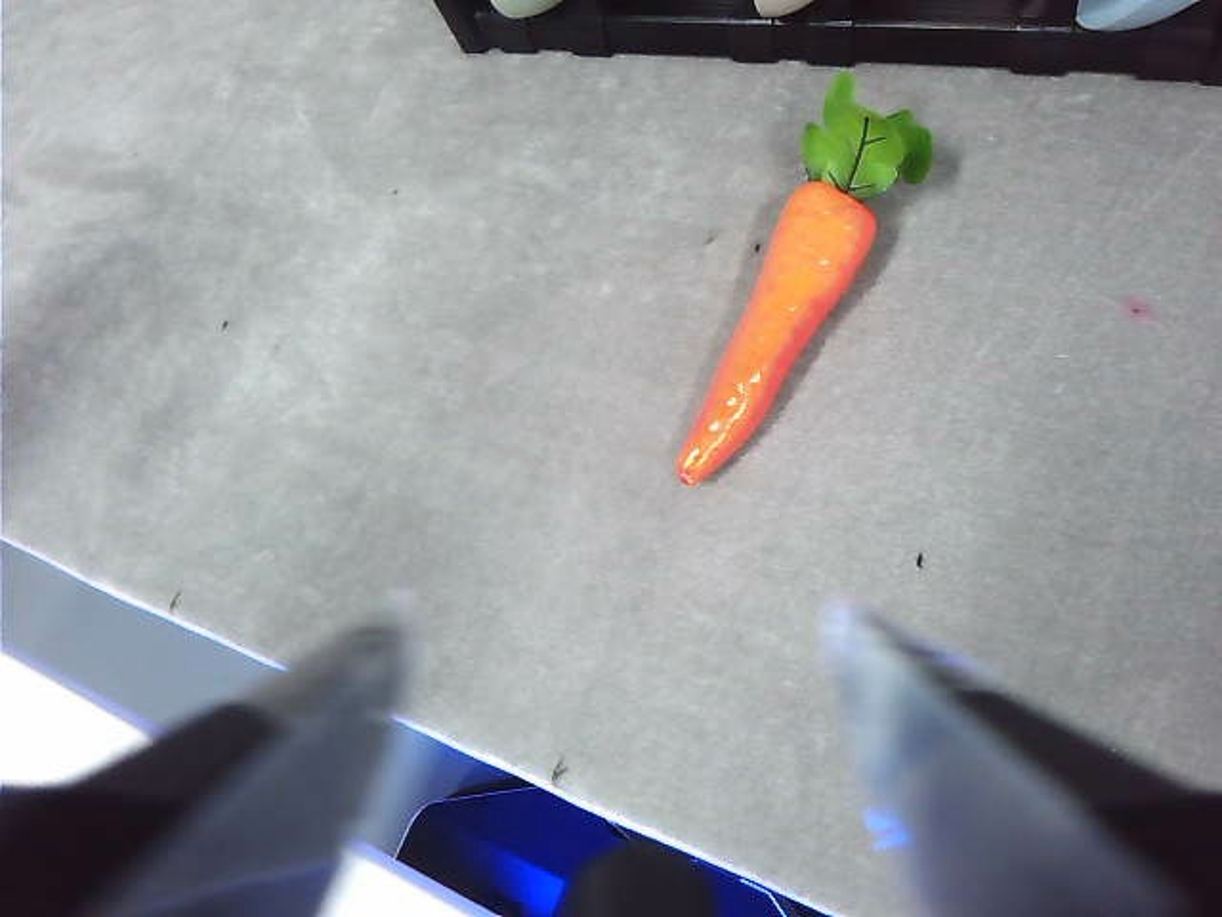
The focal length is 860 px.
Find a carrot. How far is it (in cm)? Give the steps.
Pixel: (860, 151)
Edges: (677, 470), (886, 116)
Size in the image = sqrt((886 - 677)^2 + (470 - 116)^2) = 411 px
Real size ≈ 16.7 cm
Depth = focal length * real size / size in the image = 860 * 16.7 / 411 = 34.9 cm
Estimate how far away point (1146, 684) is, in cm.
29.5
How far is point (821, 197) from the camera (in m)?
0.360
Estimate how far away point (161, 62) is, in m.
0.600
